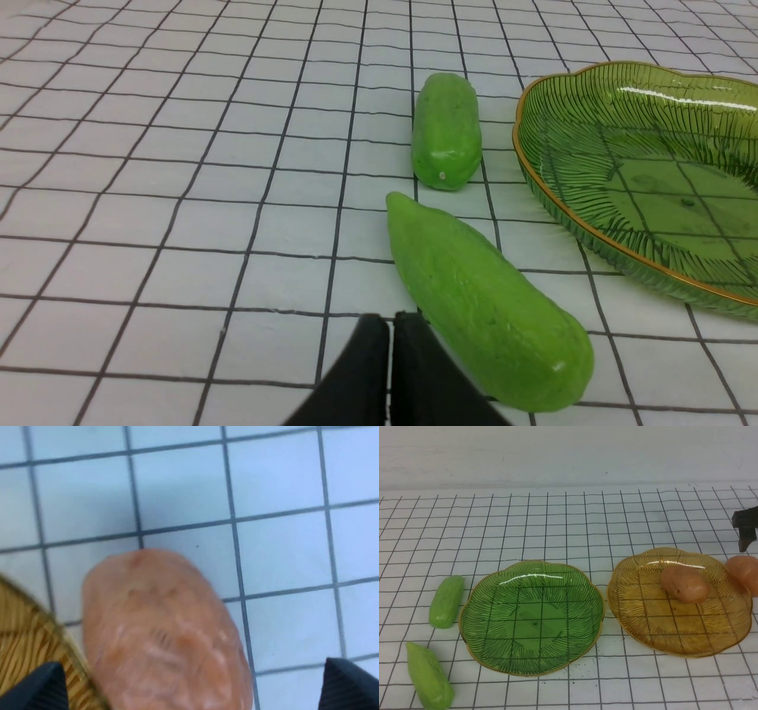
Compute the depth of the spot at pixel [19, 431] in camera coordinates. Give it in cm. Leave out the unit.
19.9

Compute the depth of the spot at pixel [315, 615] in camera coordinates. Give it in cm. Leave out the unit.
21.3

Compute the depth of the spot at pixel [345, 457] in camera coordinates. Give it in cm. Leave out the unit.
21.2

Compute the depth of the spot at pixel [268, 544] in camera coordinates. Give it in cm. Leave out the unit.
21.0

